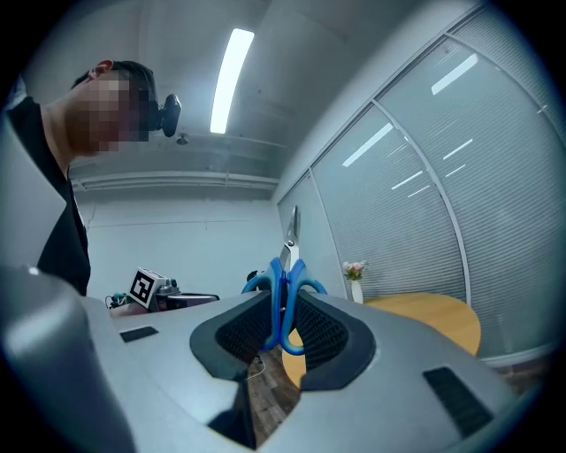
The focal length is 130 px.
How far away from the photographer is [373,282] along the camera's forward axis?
1.03m

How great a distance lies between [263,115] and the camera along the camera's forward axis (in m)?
1.92

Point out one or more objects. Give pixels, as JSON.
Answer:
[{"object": "scissors", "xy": [285, 270]}]

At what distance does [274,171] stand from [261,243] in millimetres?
1526

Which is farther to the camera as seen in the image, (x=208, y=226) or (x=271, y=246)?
(x=271, y=246)

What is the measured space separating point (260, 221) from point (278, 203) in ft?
1.64

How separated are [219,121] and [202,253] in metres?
1.94

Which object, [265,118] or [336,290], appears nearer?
[336,290]

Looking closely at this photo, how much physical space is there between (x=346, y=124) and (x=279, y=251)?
2.28 meters

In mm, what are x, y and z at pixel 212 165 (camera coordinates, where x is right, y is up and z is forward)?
(-1384, 1179, 2320)

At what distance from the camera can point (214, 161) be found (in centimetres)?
234.0

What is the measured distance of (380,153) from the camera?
36.34 inches

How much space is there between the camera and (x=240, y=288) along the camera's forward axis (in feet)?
6.75

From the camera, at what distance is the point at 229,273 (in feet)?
6.81

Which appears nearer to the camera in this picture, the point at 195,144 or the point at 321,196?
the point at 321,196

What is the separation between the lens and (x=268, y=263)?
2.42 meters

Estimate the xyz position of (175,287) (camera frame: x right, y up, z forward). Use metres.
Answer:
(-0.259, -0.149, 0.253)

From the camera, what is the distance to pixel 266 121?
2.03m
